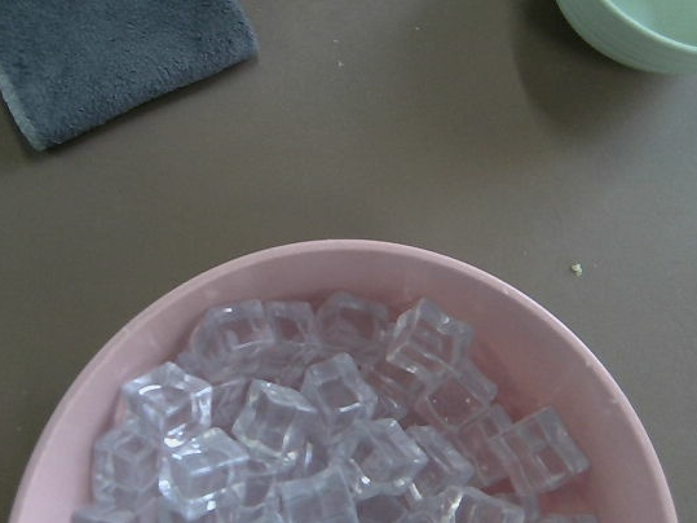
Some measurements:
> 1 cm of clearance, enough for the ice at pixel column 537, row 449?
no
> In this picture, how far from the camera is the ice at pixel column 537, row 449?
21.6 cm
